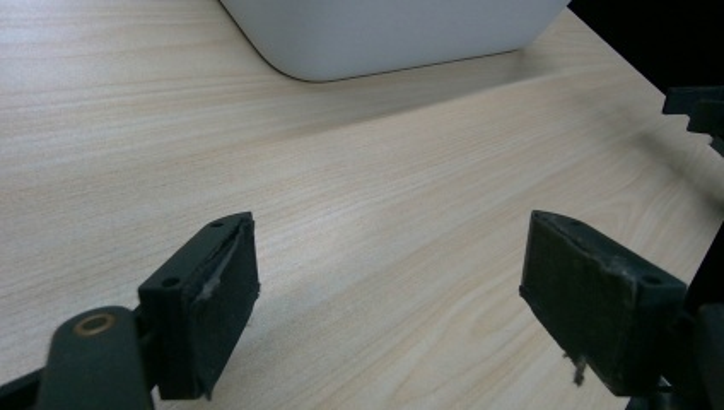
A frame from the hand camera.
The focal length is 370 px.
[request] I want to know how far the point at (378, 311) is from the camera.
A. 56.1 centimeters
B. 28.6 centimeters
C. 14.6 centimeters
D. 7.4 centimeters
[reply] C.
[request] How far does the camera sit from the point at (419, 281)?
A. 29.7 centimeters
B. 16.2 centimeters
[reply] B.
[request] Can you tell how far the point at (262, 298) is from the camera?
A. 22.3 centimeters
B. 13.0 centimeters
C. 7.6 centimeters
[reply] B.
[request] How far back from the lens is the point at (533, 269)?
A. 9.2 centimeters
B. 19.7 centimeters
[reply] A.
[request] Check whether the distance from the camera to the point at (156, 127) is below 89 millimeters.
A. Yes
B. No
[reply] B.
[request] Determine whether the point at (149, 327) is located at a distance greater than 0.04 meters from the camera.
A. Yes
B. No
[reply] A.
